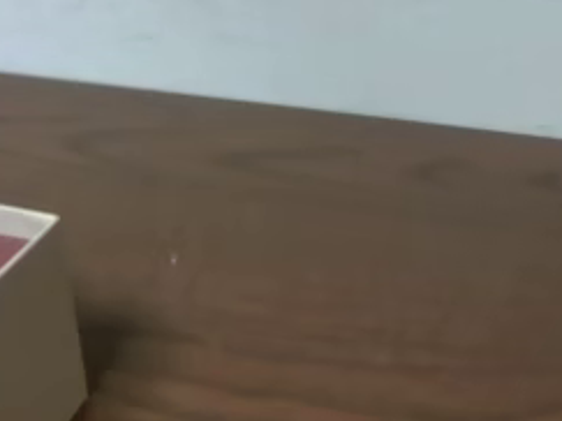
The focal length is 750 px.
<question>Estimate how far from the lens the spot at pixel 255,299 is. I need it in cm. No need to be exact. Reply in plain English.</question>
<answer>The camera depth at the spot at pixel 255,299 is 40 cm.</answer>
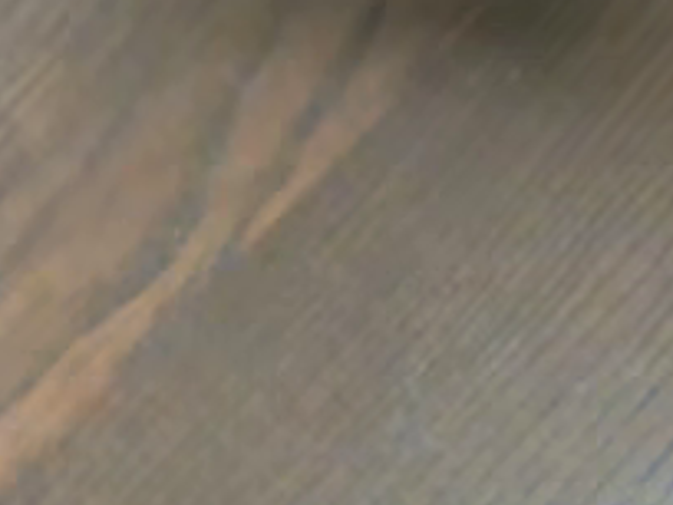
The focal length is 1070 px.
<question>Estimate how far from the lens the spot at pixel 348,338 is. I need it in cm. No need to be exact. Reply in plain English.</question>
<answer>The camera depth at the spot at pixel 348,338 is 29 cm.</answer>
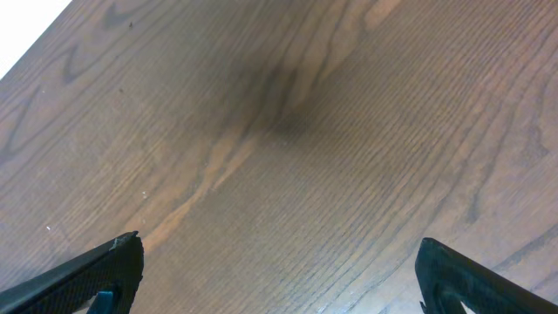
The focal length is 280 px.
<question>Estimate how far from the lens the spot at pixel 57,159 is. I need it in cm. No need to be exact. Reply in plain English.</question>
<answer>The camera depth at the spot at pixel 57,159 is 35 cm.</answer>
